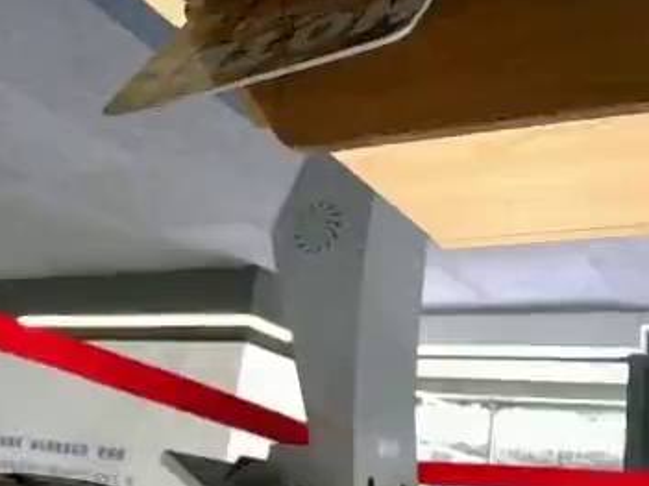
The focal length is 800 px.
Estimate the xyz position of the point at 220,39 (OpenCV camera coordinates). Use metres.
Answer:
(-0.016, -0.032, 0.133)

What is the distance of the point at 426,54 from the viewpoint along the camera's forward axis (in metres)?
0.153

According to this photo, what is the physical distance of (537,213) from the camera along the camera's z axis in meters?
0.536

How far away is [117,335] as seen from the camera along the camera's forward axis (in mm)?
3075

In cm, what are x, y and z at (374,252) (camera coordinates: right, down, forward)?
(8.0, 1.6, 126.5)

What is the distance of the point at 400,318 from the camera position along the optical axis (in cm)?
130.2

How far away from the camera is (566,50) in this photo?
0.448 feet

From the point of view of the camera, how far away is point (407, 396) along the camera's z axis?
1.291 m

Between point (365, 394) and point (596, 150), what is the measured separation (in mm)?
813

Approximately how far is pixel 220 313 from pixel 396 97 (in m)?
2.807

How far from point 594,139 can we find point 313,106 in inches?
11.73

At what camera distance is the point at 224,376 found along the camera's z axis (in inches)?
111.27

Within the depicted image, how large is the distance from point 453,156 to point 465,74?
1.068ft

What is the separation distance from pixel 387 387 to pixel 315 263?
230mm

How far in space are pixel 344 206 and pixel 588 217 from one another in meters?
0.780

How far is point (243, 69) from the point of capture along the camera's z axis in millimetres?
117

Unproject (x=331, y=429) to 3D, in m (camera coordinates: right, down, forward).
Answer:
(0.012, 0.280, 1.178)

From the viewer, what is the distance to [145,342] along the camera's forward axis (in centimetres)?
302.0
